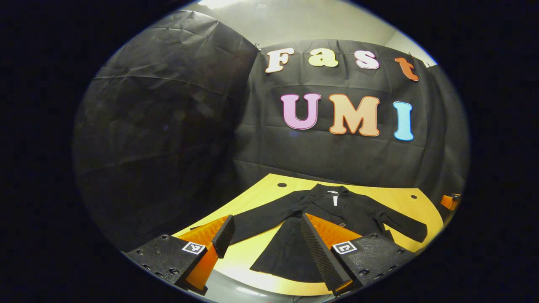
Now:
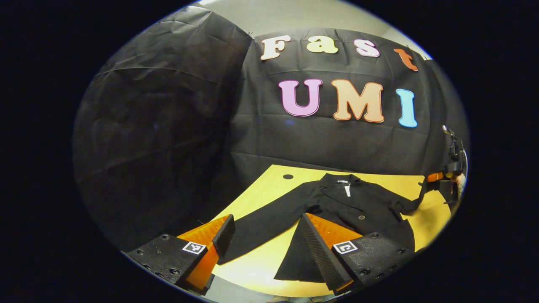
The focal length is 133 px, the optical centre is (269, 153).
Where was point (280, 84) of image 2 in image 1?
[282, 98]
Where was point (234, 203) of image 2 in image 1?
[228, 205]
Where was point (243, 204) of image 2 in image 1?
[235, 206]
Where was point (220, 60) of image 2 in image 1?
[227, 73]
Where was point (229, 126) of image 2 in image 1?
[233, 135]
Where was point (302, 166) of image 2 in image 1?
[297, 176]
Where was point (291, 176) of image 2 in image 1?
[285, 185]
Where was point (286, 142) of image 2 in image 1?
[284, 153]
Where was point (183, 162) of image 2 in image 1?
[188, 165]
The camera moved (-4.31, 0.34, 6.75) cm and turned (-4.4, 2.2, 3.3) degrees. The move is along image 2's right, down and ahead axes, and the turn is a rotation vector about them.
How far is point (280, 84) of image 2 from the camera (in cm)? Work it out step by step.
Same point in image 1: (282, 98)
Lens distortion: too large to triangulate
Estimated depth ≈ 82.8 cm
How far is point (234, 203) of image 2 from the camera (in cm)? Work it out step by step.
Same point in image 1: (228, 205)
Lens distortion: too large to triangulate
Estimated depth ≈ 41.4 cm
